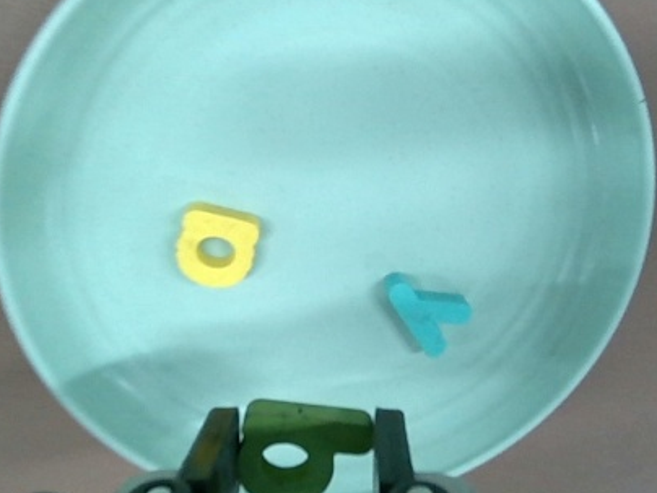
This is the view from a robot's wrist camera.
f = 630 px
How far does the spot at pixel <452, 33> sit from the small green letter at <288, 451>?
12.8 cm.
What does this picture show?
A gripper holds a green letter-like piece at the edge of a round pale mint-green dish that has a yellow piece and a teal piece lying in it, on a brownish surface.
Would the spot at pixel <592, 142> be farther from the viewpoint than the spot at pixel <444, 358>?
No.
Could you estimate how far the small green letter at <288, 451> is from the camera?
16.0 cm.
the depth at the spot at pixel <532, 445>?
25.9 cm.
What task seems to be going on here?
A gripper seems to be picking up or placing small letter-shaped pieces at a round dish.
